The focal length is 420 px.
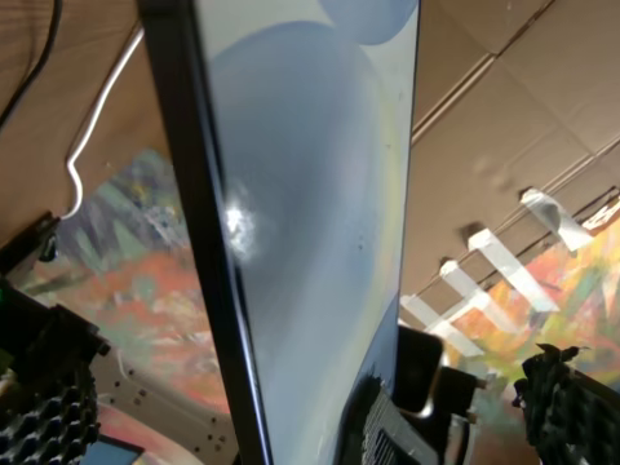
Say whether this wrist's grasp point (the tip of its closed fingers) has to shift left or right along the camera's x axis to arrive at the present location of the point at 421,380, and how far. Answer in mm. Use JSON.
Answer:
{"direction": "right", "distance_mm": 64}

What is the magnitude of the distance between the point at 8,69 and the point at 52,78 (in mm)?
63

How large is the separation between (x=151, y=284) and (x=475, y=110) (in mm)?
948

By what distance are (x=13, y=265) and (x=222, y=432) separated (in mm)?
317

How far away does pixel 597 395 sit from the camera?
0.249 ft

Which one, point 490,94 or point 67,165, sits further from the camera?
point 490,94

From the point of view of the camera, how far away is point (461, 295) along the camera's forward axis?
1118mm

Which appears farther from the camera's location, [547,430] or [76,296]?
[76,296]

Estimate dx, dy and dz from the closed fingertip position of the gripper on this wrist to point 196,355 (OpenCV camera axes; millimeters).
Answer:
(-356, 357, 1223)

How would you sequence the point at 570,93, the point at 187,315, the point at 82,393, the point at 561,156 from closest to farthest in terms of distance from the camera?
the point at 82,393 < the point at 570,93 < the point at 561,156 < the point at 187,315

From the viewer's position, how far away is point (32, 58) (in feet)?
0.97

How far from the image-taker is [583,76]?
31.88 inches

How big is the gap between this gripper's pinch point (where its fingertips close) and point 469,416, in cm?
17.4

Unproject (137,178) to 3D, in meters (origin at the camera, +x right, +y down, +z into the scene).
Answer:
(-0.423, -0.131, 1.015)

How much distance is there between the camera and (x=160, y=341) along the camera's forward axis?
1.31 metres

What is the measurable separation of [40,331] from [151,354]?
0.97m

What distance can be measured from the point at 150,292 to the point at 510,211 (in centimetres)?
98.0

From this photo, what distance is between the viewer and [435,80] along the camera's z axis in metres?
0.86

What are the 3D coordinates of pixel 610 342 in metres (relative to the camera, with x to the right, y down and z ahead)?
(0.783, 0.289, 1.108)

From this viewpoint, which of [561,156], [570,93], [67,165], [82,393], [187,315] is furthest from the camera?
[187,315]

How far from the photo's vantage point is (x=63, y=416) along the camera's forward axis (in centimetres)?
7.8

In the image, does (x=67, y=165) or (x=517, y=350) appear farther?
(x=517, y=350)

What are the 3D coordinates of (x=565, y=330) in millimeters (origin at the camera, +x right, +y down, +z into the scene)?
(668, 256, 1112)

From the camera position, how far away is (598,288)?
1035 mm

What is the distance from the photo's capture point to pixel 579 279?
3.380 ft

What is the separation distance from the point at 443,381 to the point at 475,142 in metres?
0.79

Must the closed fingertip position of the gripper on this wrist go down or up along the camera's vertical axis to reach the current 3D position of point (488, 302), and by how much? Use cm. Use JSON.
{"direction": "down", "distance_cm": 15.2}
